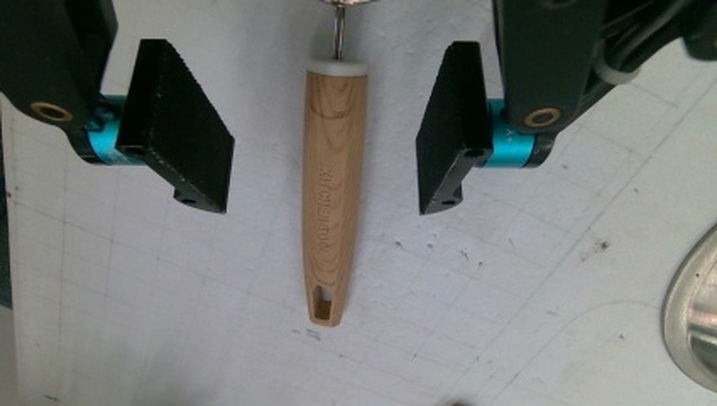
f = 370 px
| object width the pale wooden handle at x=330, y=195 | 2.2 cm |
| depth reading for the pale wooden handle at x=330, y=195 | 14.2 cm |
